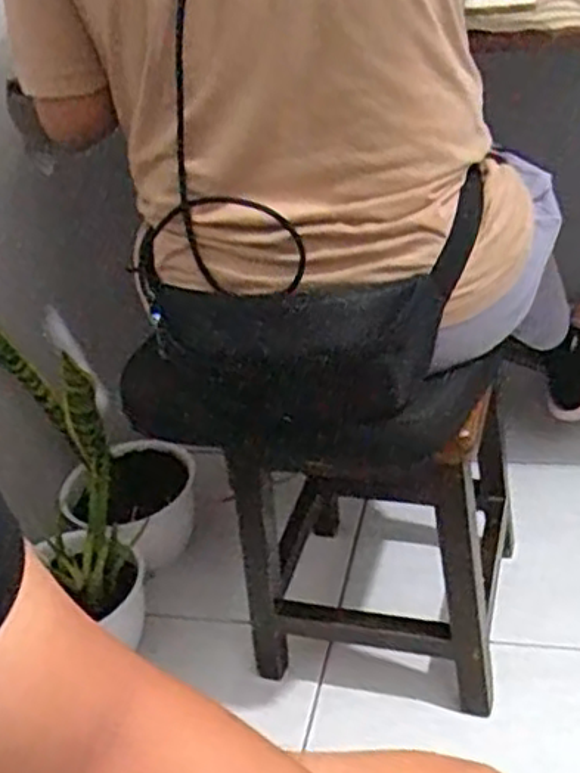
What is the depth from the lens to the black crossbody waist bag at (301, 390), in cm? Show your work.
Edges: (121, 376), (458, 272)
Physical span across the view ≈ 34.8 cm
Apparent span = √((458 − 121)² + (376 − 272)²) = 353 px
Focal length ≈ 850 px
Depth = focal length × physical span ÷ apparent span = 850 × 34.8 ÷ 353 = 83.8 cm
